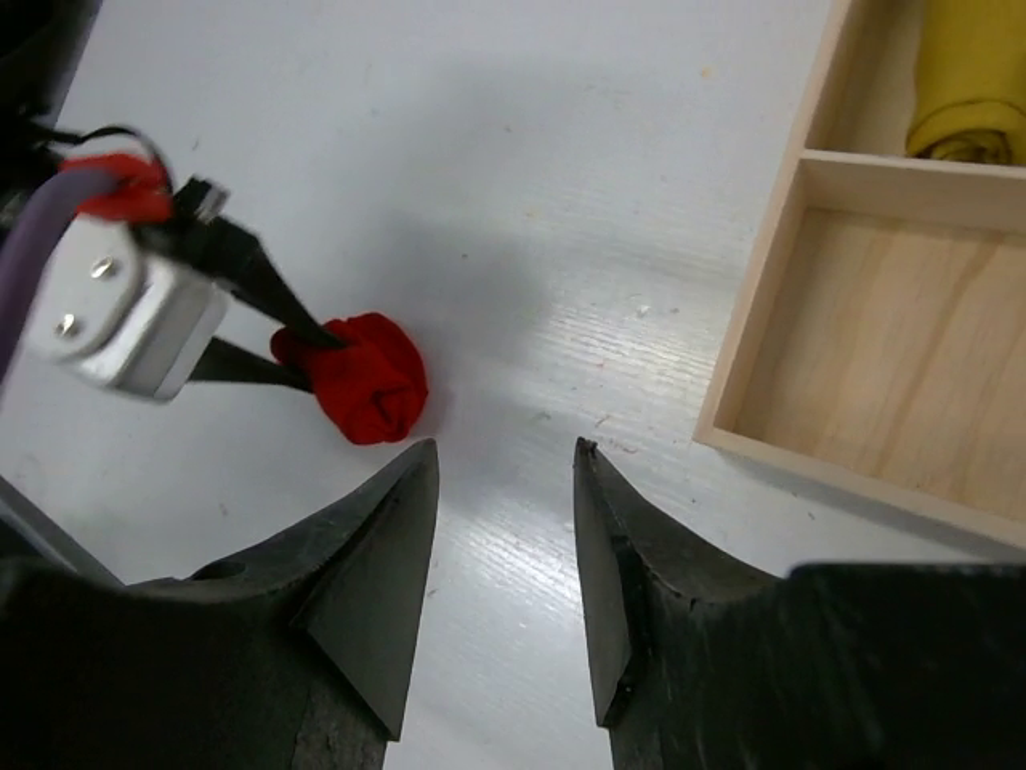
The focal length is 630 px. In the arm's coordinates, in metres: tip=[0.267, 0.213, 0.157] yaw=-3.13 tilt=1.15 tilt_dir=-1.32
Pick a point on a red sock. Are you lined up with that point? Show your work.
Red sock: at (372, 380)
Where the gripper would land if lowered straight down: (671, 487)
Offset right in the image ≈ -0.133 m
Offset up in the image ≈ 0.052 m
Image right, in the arm's axes = (cos(yaw), sin(yaw)) = (cos(-3.13), sin(-3.13)) = (-1.000, -0.012)
Image up, in the arm's axes = (-sin(yaw), cos(yaw)) = (0.012, -1.000)
Move = offset right · image right + offset up · image up = -0.133 · (-1.000, -0.012) + 0.052 · (0.012, -1.000) = (0.134, -0.050) m
Goal = tip + move = (0.267, 0.213) + (0.134, -0.050) = (0.401, 0.163) m
Length of the move = √(0.134² + (-0.050)²) = 0.143 m
Lined up (within 0.02 m)? 0.143 ≥ 0.02, so no
